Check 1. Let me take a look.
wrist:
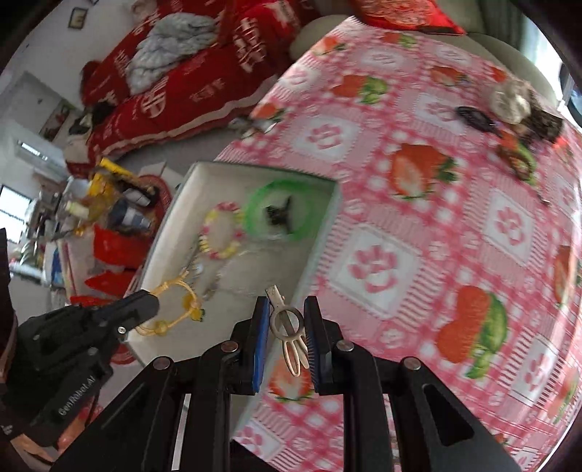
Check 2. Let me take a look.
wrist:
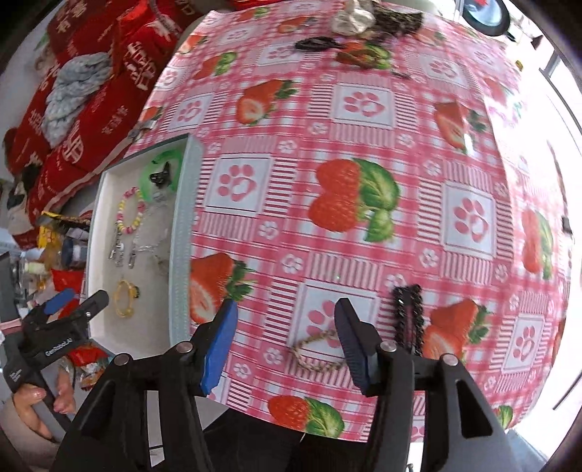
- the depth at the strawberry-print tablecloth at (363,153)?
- 20.5 centimeters
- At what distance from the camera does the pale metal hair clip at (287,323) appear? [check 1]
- 12.2 centimeters
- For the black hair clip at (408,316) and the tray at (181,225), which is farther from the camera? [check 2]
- the tray
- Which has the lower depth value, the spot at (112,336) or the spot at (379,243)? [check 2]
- the spot at (379,243)
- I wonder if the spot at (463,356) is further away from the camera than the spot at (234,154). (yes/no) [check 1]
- no
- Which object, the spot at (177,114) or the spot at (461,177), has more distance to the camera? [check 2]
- the spot at (177,114)
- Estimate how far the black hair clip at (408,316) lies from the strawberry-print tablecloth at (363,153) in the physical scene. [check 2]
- 16.4 centimeters
